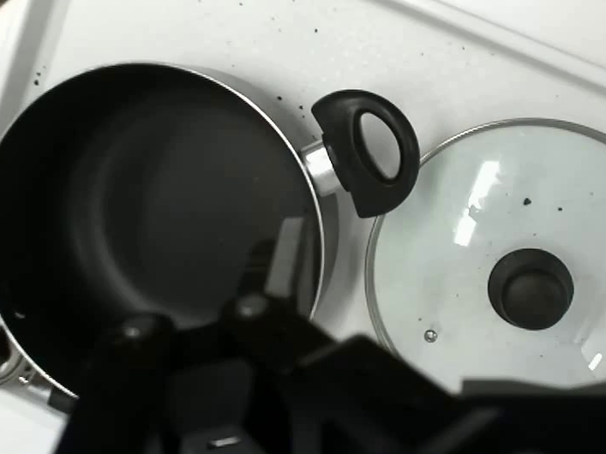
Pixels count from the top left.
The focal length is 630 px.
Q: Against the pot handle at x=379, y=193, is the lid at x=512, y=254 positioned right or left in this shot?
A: Right
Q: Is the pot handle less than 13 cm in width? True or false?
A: True
